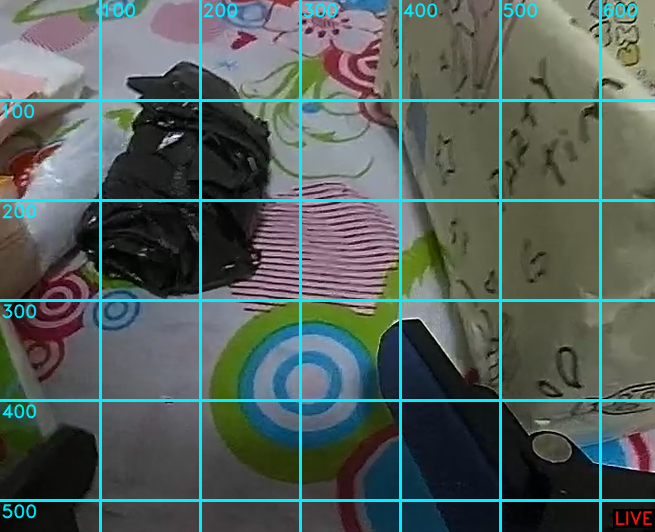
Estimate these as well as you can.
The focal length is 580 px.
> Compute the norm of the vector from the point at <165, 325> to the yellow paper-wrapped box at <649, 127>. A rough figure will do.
Around 0.14m, point to point.
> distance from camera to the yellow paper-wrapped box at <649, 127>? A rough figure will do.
Somewhere near 0.07m.
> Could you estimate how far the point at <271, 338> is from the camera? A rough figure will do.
0.17m from the camera.
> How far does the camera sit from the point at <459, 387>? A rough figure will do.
Estimated at 0.10m.
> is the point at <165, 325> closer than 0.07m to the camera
Nope
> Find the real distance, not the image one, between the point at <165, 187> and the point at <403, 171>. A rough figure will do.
roughly 0.09m
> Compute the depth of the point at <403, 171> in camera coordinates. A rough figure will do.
It's 0.22m away.
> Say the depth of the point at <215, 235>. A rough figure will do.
Around 0.16m.
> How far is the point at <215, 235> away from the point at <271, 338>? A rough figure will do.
Straight line: 0.03m.
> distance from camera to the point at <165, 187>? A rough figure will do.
I'd say 0.17m.
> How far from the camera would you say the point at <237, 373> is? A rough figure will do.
It's roughly 0.16m from the lens.
